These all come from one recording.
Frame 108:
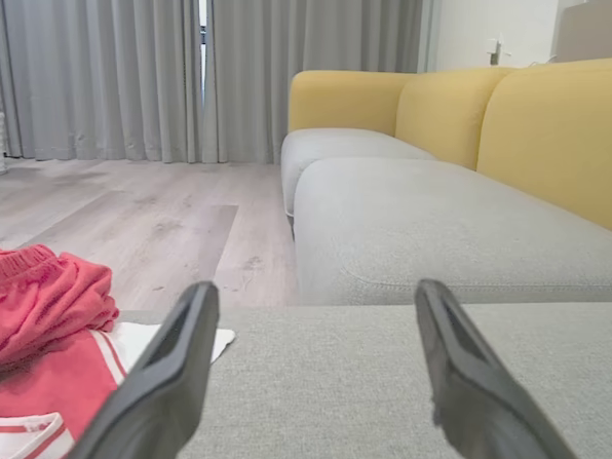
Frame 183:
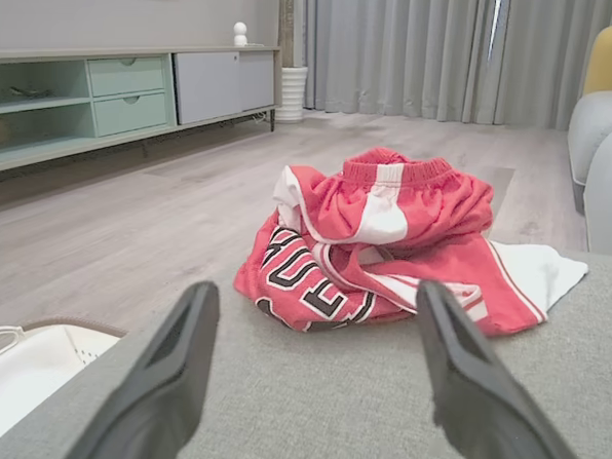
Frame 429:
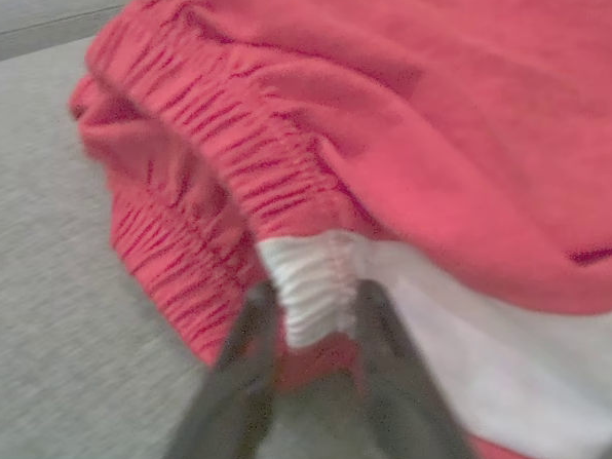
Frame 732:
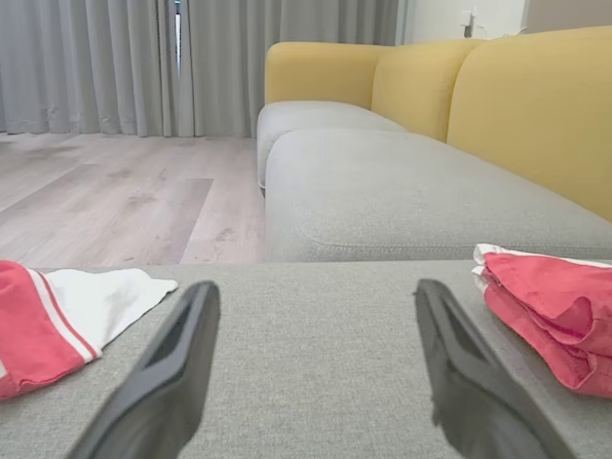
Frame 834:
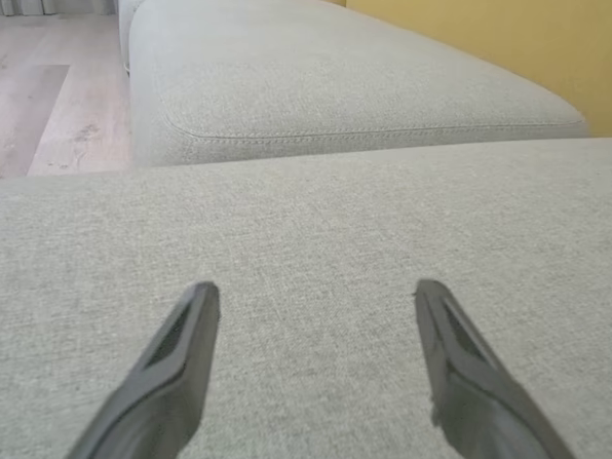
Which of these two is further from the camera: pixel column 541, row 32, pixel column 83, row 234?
pixel column 541, row 32
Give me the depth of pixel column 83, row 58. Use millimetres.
2160
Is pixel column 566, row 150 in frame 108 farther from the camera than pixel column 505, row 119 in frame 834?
yes
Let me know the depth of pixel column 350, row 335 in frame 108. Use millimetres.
428
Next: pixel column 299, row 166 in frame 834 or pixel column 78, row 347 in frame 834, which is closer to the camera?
pixel column 78, row 347 in frame 834
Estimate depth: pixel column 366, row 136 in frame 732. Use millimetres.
1410
